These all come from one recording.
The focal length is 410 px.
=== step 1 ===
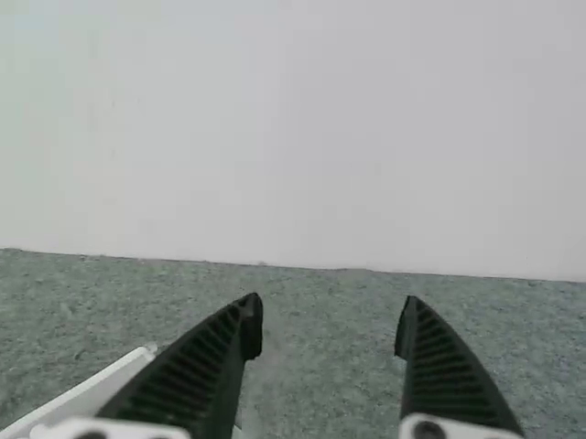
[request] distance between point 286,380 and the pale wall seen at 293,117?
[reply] Approximately 25.3 cm.
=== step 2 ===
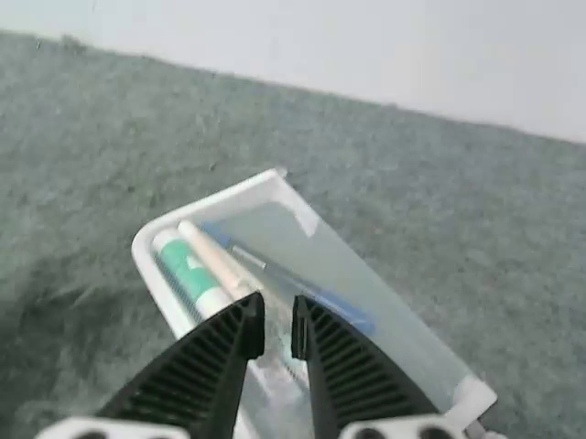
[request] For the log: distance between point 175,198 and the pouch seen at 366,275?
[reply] Approximately 16.4 cm.
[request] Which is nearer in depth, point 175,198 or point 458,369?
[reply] Point 458,369.
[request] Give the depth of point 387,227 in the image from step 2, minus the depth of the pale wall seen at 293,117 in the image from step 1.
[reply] -10.2 cm.
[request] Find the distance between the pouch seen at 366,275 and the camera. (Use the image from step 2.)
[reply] Approximately 29.2 cm.
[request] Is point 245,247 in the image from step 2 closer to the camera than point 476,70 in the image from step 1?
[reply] Yes.
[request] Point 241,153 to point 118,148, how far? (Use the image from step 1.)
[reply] Approximately 13.3 cm.
